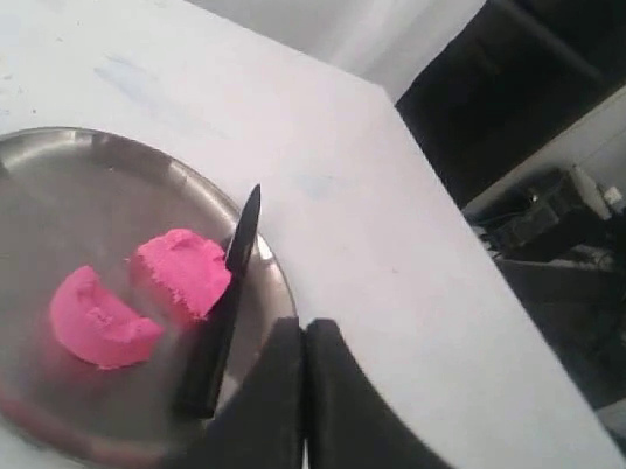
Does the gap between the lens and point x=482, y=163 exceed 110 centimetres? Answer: Yep
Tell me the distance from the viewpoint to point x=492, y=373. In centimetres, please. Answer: Looks like 60.4 centimetres.
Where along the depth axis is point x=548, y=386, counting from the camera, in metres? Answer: About 0.667 metres.
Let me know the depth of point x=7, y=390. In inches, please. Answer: Its depth is about 11.8 inches.
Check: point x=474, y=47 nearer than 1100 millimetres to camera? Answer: Nope
